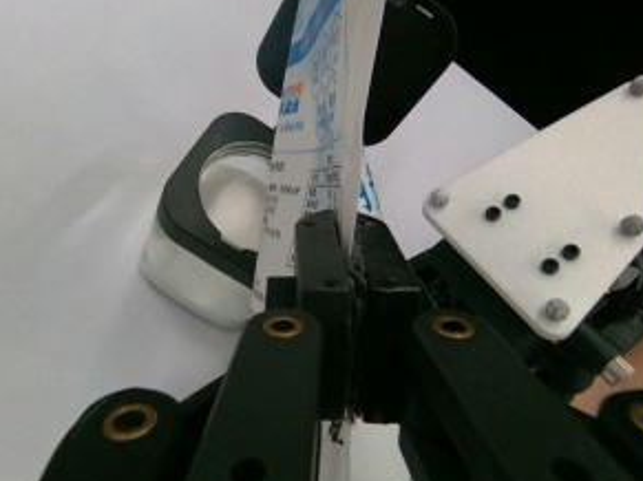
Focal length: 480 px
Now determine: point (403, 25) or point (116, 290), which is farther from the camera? Point (116, 290)
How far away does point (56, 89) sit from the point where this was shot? About 28.0 cm
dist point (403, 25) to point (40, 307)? About 21.4 cm
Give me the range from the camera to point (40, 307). About 22.9 cm
